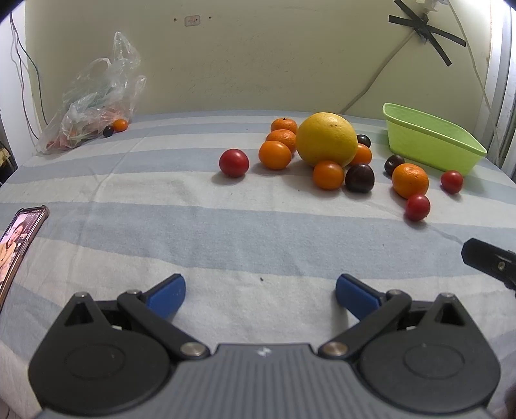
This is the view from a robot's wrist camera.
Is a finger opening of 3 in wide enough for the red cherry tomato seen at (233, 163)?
yes
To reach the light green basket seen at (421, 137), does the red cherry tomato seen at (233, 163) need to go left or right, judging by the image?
right
